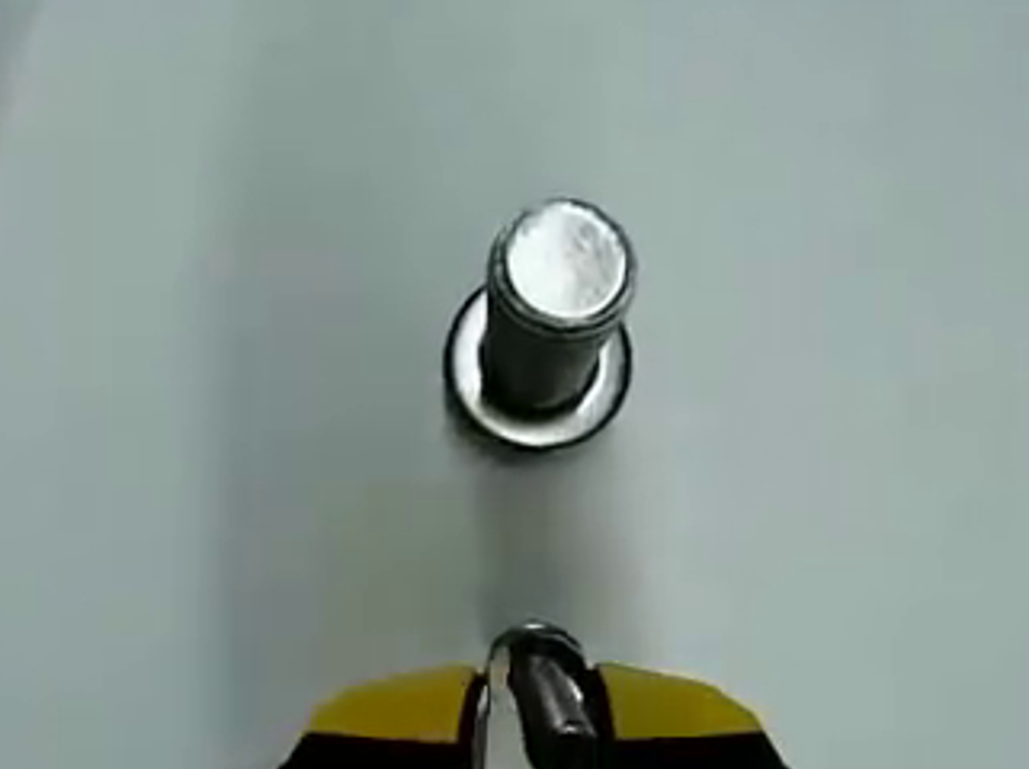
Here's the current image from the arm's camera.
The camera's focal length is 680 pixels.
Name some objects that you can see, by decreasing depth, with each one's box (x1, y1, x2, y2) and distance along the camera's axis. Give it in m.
1. metal ring: [446, 288, 632, 452]; 0.127 m
2. silver metal cylinder: [481, 199, 635, 417]; 0.080 m

